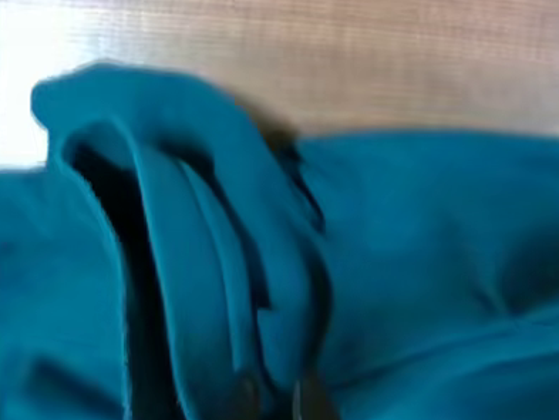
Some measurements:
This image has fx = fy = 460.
[request] From where this photo was taken, how far away is the spot at (383,301) (mm)? Roughly is fine. Return JSON.
[reply] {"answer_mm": 252}
[request] how far between the spot at (525,207) and the spot at (519,365)
Report lengths in mm. Roughly is fine. Return JSON.
[reply] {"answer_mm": 90}
[request] From the camera, how far is the spot at (519,365) (mm)? Roughly is fine. Return JSON.
[reply] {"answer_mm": 257}
[request] What's the camera's distance to the spot at (515,140) (mm)? Roughly is fine. Return JSON.
[reply] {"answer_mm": 258}
[request] Can you tell how far the spot at (525,207) is from the camera (mm)? Roughly is fine. Return JSON.
[reply] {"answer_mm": 256}
[request] Give me the range from the camera to the spot at (299,219). Report lengths in mm. Roughly is fine. Return JSON.
[reply] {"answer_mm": 245}
[request] In this picture, how far from the camera is the spot at (49,6) (mm)? Roughly is fine. Return JSON.
[reply] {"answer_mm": 243}
